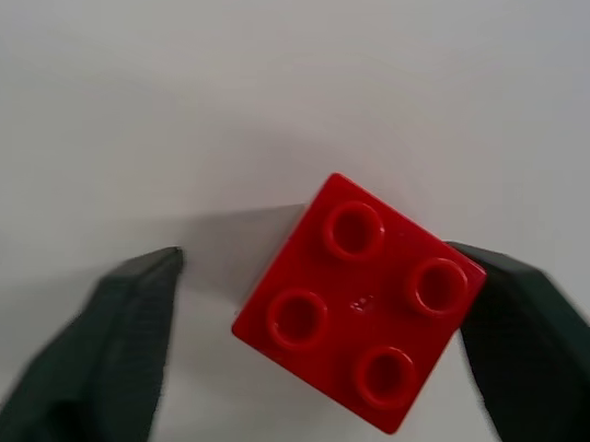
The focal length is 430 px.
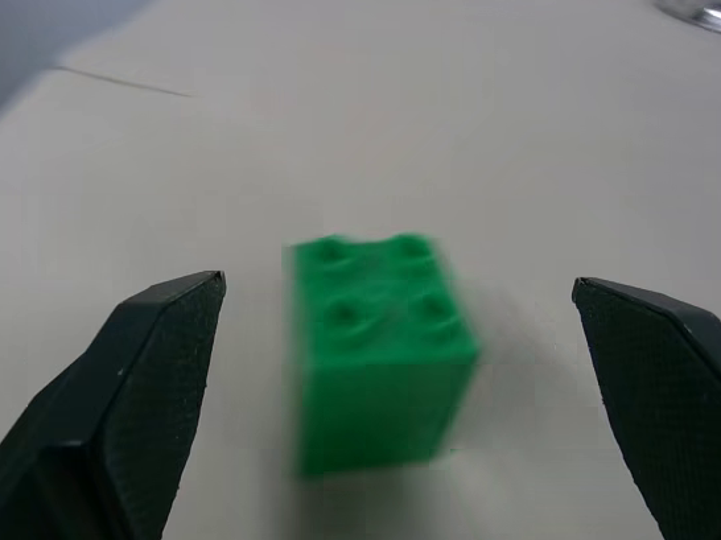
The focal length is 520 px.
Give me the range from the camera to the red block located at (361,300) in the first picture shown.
8.4 centimetres.
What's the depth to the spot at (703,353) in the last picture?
6.6 centimetres.
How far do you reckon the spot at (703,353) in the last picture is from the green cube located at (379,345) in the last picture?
5.2 centimetres.
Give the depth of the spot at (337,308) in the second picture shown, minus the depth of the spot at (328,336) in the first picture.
2.3 centimetres.
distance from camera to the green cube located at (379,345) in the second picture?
9.9 centimetres.
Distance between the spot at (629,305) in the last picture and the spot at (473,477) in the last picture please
5.5 centimetres.
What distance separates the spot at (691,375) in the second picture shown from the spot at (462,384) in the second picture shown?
4.5 centimetres.
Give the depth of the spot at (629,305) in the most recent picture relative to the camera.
8.3 centimetres.
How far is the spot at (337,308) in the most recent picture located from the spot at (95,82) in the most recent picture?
22.7 centimetres.
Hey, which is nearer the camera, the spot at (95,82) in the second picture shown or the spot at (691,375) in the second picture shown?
The spot at (691,375) in the second picture shown.
